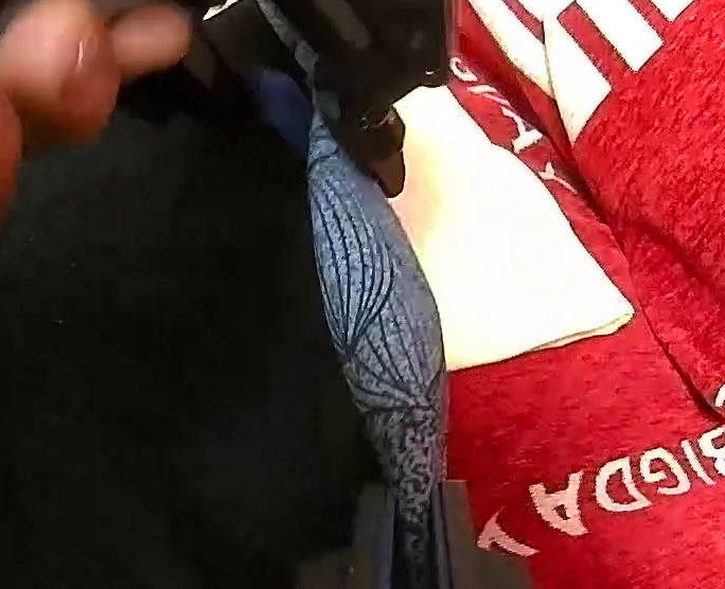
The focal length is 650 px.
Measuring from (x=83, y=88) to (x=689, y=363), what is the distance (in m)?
0.332

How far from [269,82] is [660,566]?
9.51 inches

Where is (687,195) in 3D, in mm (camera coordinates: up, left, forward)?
(54, -166, 306)

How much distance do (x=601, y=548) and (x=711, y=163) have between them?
194mm

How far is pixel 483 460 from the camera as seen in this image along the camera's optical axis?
25.7 centimetres

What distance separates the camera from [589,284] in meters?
0.302

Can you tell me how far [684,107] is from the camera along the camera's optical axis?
0.297 metres

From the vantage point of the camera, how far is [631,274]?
1.163 ft

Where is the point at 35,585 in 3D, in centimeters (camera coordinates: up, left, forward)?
(-6.8, 8.0, 13.2)

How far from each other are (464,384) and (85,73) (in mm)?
217

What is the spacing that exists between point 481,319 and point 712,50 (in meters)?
0.186

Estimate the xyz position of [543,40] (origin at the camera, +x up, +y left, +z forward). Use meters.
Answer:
(0.154, -0.106, 0.361)

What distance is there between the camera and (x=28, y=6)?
7.7 centimetres

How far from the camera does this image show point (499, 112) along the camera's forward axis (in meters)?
0.404

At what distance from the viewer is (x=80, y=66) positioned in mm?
82

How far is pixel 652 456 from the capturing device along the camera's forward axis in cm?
30.1

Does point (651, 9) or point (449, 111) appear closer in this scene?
point (651, 9)

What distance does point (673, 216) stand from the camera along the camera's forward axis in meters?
0.317

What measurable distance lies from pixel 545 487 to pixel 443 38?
19.9 cm
